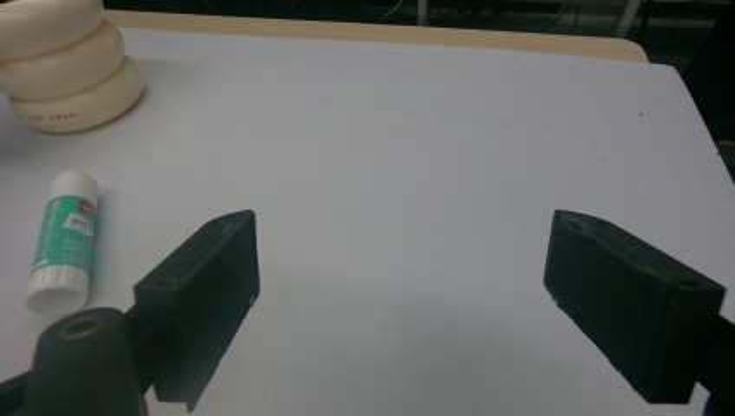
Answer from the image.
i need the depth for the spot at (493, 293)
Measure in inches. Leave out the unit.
7.6
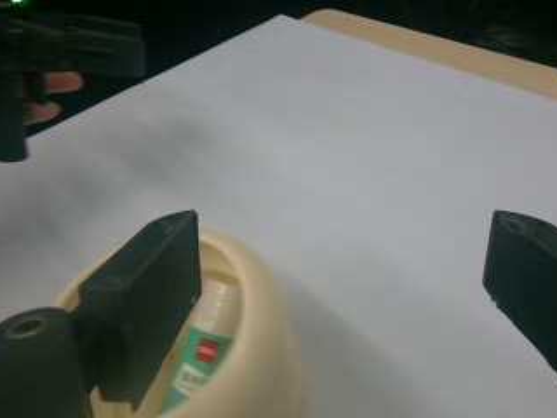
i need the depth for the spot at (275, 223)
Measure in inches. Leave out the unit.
11.9
